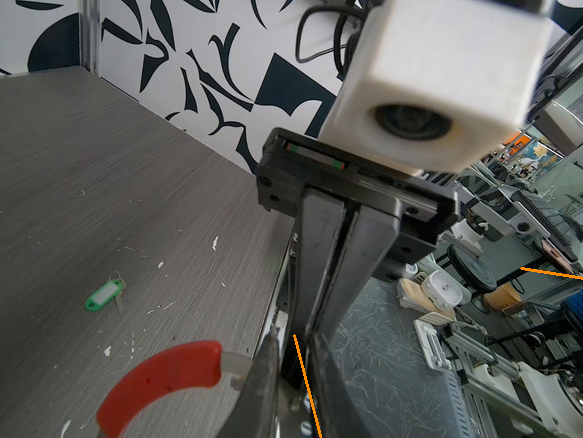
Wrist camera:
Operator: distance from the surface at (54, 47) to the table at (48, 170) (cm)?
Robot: about 39.7 cm
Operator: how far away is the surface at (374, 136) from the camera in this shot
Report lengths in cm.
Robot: about 6.5 cm
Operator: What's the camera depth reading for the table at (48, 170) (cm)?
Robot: about 44.1 cm
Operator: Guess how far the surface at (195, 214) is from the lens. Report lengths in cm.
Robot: about 53.8 cm
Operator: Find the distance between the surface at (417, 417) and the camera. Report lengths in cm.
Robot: about 48.4 cm
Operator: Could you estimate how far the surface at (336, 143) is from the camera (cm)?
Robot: about 11.8 cm
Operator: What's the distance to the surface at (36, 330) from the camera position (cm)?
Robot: about 30.9 cm
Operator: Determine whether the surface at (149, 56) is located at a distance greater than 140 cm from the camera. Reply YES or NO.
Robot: NO
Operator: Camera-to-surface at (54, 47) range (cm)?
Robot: about 60.8 cm
